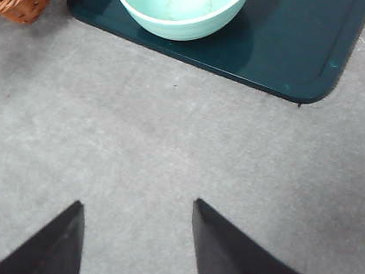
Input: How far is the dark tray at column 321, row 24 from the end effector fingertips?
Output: 0.290 metres
